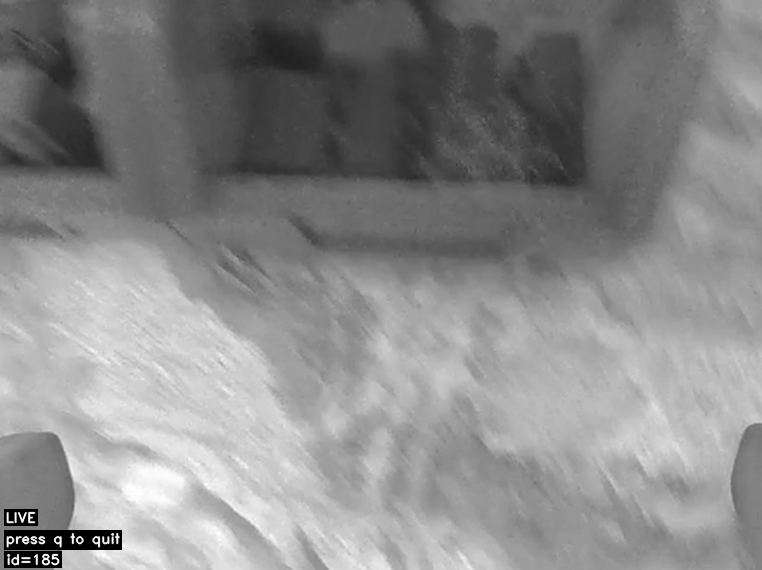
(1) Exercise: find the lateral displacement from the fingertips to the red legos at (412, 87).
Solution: 0.2 in right
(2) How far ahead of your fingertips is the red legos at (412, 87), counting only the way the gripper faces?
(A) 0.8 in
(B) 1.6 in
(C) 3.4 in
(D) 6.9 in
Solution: (D)
